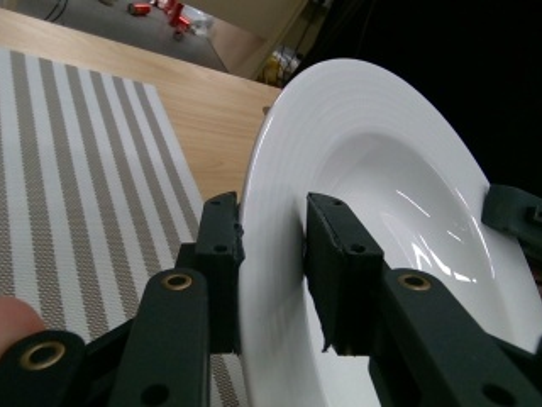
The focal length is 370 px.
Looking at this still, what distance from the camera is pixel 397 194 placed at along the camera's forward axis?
0.19 metres

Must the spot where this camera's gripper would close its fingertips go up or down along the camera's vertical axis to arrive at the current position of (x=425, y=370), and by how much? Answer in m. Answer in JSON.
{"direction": "down", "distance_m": 0.018}

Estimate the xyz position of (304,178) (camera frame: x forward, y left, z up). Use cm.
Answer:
(12.3, -1.1, 0.8)

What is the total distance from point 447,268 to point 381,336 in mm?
141

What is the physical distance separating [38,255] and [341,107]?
0.19 meters

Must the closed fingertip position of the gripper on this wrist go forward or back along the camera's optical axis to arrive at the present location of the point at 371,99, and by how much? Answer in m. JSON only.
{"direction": "forward", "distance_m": 0.061}

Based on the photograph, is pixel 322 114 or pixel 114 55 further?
pixel 114 55

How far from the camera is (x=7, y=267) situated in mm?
192

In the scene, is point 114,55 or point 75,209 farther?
point 114,55

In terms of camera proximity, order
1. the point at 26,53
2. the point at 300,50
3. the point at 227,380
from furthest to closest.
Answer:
the point at 300,50, the point at 26,53, the point at 227,380

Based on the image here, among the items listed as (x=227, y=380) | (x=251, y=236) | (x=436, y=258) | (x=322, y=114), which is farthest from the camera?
(x=227, y=380)

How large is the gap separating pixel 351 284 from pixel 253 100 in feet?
1.55

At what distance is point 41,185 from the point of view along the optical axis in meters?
0.24

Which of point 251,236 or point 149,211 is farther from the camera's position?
point 149,211

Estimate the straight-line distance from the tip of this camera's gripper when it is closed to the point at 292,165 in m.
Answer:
0.02

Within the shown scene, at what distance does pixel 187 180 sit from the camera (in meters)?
0.33

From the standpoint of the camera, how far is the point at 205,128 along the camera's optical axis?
402mm

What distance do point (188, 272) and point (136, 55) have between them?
0.41 m

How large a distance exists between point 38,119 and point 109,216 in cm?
9.9

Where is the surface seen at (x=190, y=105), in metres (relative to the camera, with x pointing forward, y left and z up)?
(0.414, 0.092, 0.111)

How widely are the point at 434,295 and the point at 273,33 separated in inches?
79.39

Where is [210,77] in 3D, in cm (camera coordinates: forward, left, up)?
(49.1, 8.2, 17.1)

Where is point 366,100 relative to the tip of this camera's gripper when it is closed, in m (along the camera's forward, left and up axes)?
(0.058, -0.043, 0.055)

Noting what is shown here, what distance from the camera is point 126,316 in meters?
0.22

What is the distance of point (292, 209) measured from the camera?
4.36 inches

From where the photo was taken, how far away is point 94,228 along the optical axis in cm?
24.1

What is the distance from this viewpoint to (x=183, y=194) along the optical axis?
315 millimetres
